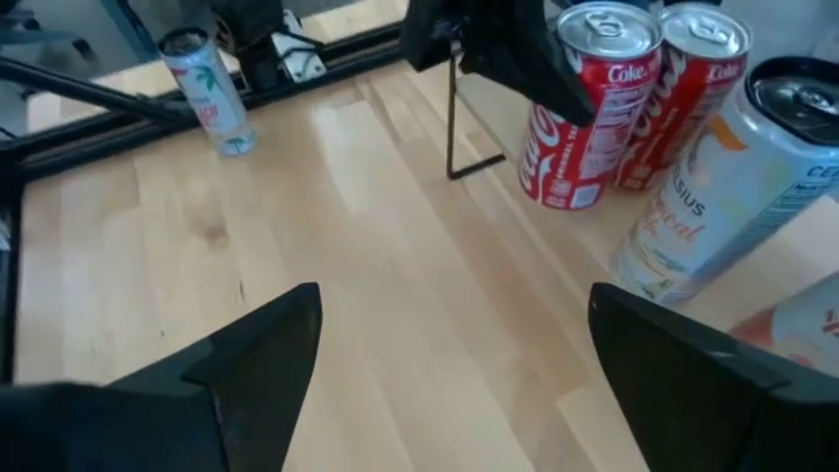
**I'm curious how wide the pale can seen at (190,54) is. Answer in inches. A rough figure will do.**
~2 in

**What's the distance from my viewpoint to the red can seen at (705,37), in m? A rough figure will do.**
~0.25 m

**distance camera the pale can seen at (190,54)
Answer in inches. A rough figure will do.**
~18 in

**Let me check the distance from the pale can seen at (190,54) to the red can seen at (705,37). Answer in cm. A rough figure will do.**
~46 cm

